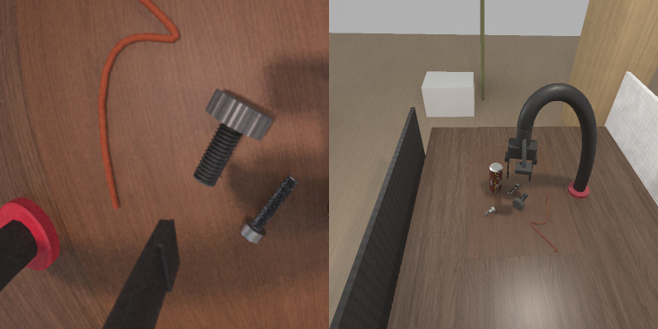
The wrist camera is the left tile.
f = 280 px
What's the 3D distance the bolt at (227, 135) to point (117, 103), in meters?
0.106 meters
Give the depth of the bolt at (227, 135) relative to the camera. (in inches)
7.8 inches
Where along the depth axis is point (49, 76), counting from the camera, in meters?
0.260 meters
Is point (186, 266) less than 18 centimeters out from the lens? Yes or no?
no
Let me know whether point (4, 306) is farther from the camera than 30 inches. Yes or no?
no
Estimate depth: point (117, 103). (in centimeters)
24.7 centimeters
